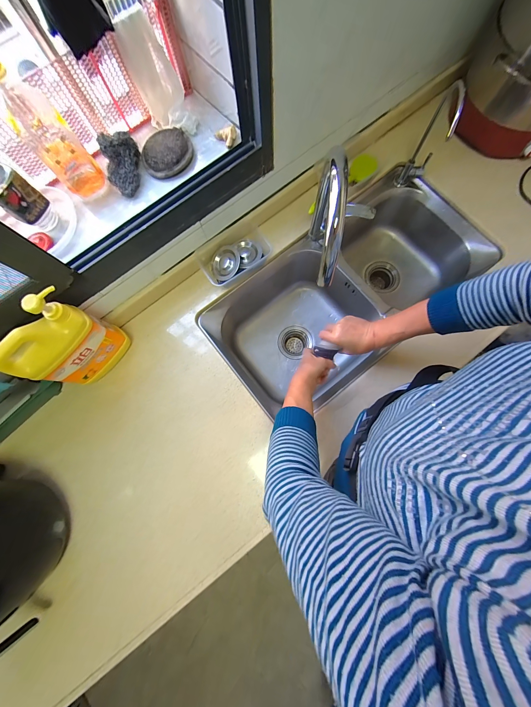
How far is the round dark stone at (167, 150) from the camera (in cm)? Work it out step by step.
Endpoints: (167, 128), (167, 179)
Real size ≈ 10.9 cm
Size in the image = 179 - 128 = 51 px
Focal length ≈ 260 px
Depth = focal length · real size / size in the image = 260 · 10.9 / 51 = 55.6 cm
